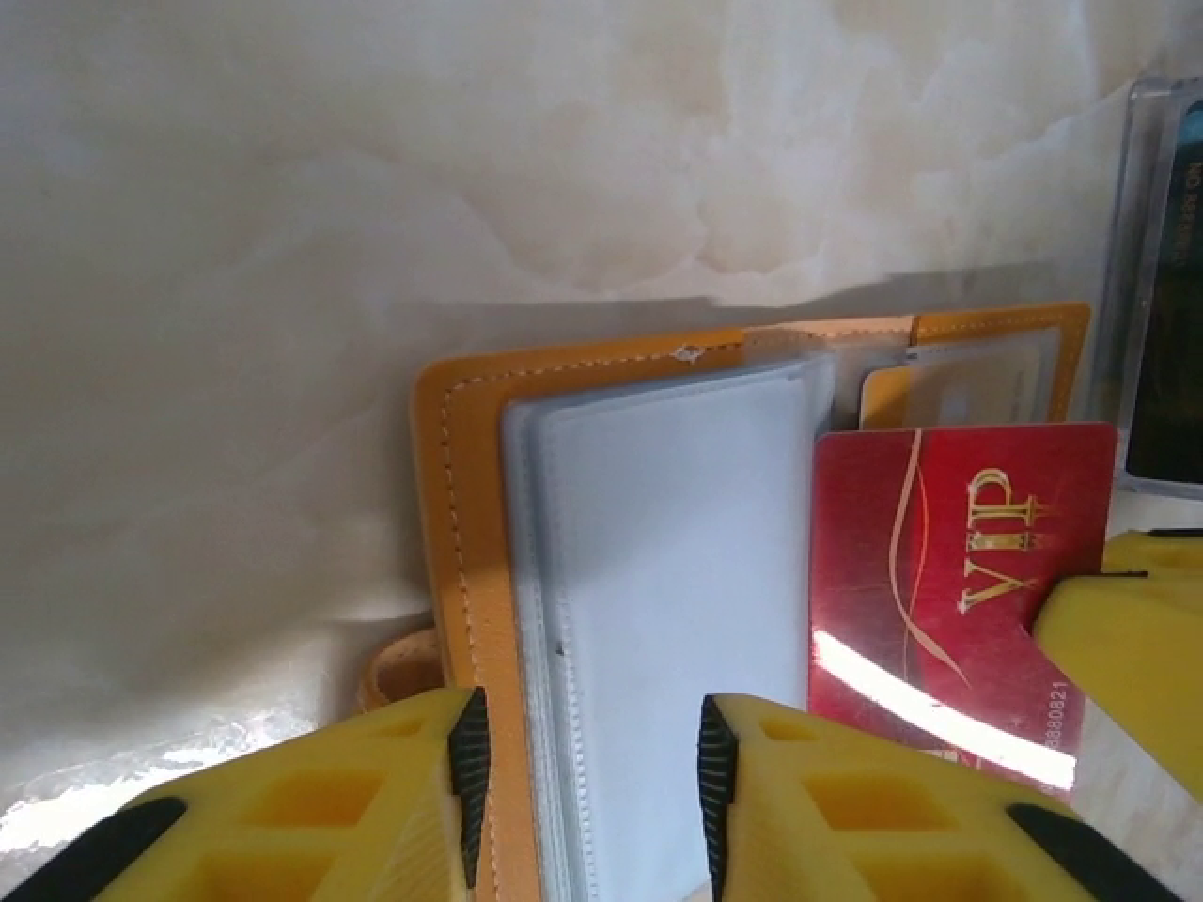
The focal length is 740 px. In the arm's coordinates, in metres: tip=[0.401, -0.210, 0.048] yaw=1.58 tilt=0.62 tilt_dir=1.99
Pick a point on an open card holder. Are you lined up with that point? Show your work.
Open card holder: at (442, 510)
Where the gripper would land if it went straight down: (529, 668)
Error right in the image ≈ -0.011 m
Error up in the image ≈ 0.025 m
Image right, in the arm's axes = (cos(yaw), sin(yaw)) = (cos(1.58), sin(1.58)) = (-0.009, 1.000)
Image up, in the arm's axes = (-sin(yaw), cos(yaw)) = (-1.000, -0.009)
Move = error right × image right + error up × image up = -0.011 × (-0.009, 1.000) + 0.025 × (-1.000, -0.009) = (-0.025, -0.011) m
Target = tip + move = (0.401, -0.210) + (-0.025, -0.011) = (0.376, -0.221) m
Distance to move = √((-0.025)² + (-0.011)²) = 0.027 m
Lined up (within 0.02 m)? 0.027 ≥ 0.02, so no
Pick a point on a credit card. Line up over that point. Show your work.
Credit card: at (940, 566)
Where the gripper would land if it went straight down: (529, 668)
Error right in the image ≈ 0.082 m
Error up in the image ≈ 0.003 m
Image right, in the arm's axes = (cos(yaw), sin(yaw)) = (cos(1.58), sin(1.58)) = (-0.009, 1.000)
Image up, in the arm's axes = (-sin(yaw), cos(yaw)) = (-1.000, -0.009)
Move = error right × image right + error up × image up = 0.082 × (-0.009, 1.000) + 0.003 × (-1.000, -0.009) = (-0.004, 0.082) m
Target = tip + move = (0.401, -0.210) + (-0.004, 0.082) = (0.397, -0.128) m
Distance to move = √((-0.004)² + 0.082²) = 0.082 m
Lined up before moving (within 0.02 m)? 0.082 ≥ 0.02, so no
